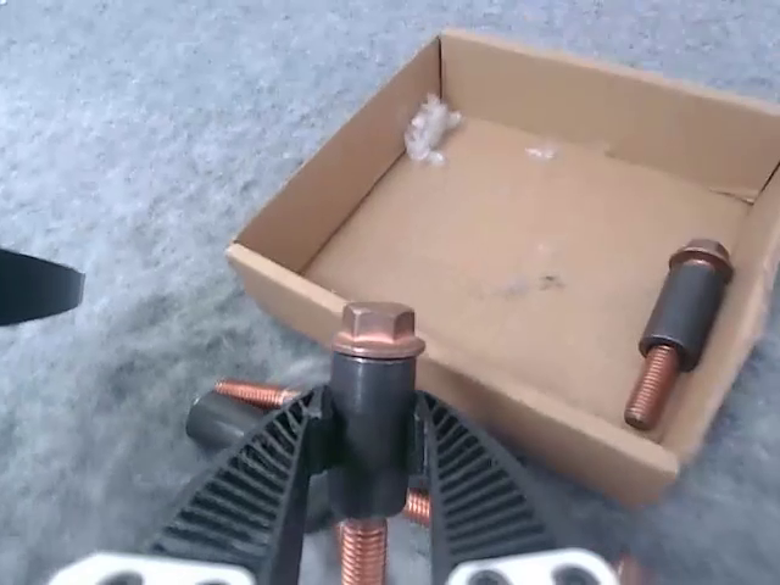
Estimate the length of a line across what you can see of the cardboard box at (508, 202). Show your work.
Actual size ~ 16.7 cm
Edge pixels: (351, 118), (756, 335)
Apparent size = sqrt((756 - 351)**2 + (335 - 118)**2) = 459 px
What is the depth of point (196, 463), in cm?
18.6
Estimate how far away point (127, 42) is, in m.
0.422
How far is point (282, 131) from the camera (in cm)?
31.5
